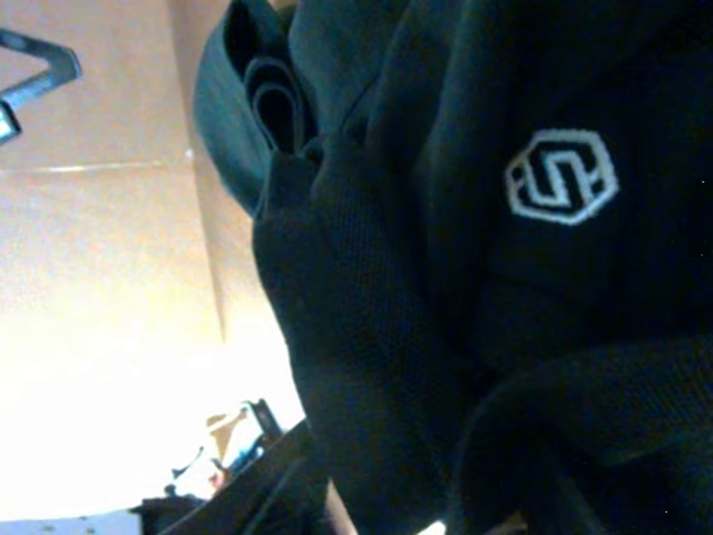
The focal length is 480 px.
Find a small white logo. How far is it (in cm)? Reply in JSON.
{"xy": [562, 173], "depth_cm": 8.7}
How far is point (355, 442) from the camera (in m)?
0.092
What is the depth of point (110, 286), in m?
0.867
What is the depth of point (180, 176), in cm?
86.9
